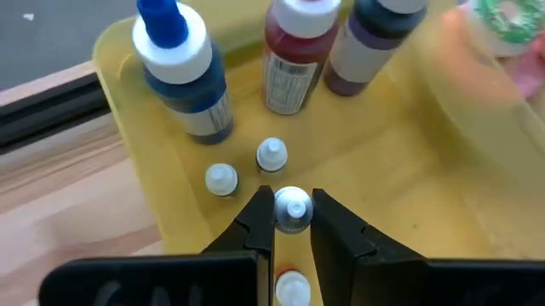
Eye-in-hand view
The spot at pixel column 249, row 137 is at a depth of 19.1 cm.
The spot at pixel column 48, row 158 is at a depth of 17.9 cm.
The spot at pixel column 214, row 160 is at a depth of 18.6 cm.
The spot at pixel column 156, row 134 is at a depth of 17.0 cm.
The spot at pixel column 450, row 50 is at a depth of 17.8 cm.
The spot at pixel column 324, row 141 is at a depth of 19.4 cm.
